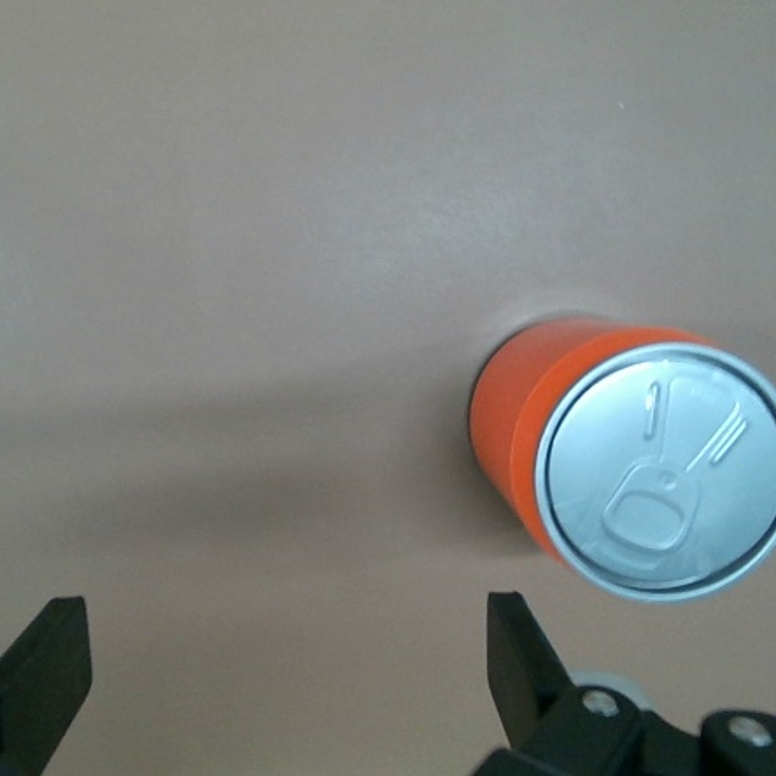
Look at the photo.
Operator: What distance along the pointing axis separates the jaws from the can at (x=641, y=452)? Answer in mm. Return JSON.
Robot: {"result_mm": 252}
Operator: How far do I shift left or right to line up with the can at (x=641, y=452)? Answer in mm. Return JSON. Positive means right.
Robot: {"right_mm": 205}
